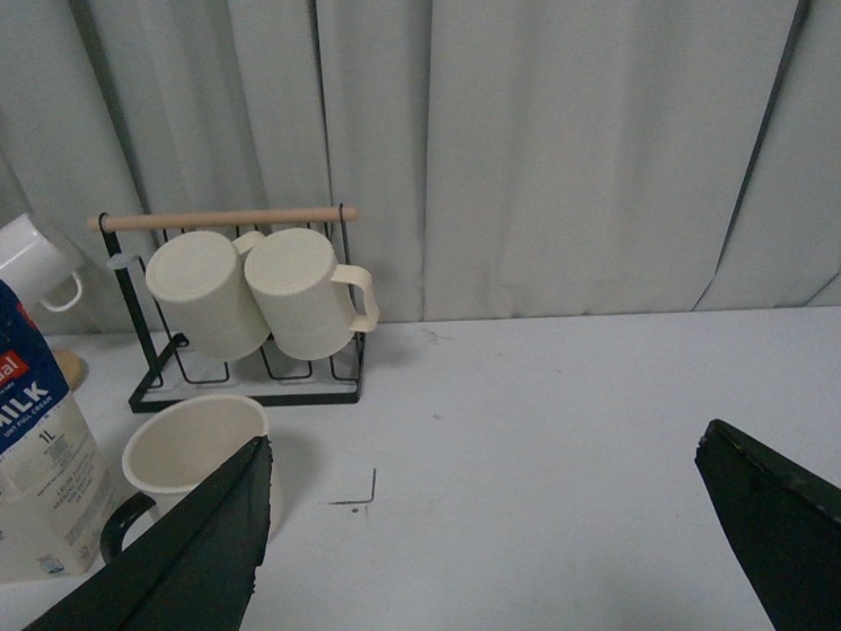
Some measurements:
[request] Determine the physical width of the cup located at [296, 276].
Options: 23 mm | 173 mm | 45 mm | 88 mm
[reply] 88 mm
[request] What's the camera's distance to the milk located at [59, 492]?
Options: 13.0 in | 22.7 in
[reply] 13.0 in
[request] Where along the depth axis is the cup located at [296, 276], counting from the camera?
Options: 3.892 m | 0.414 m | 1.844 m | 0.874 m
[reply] 0.414 m
